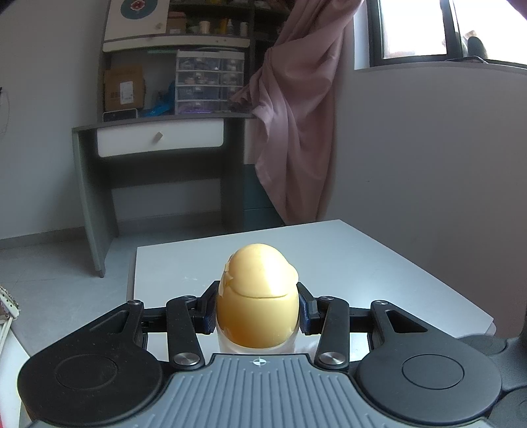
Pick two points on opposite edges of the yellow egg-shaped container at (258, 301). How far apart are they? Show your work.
Actual size ≈ 3.6 cm
Edges: (217, 295), (298, 297)
Size in pixels = √((298 − 217)² + (297 − 295)²) = 81 px
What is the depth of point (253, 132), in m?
1.04
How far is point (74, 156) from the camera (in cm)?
79.7
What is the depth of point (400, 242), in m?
0.81
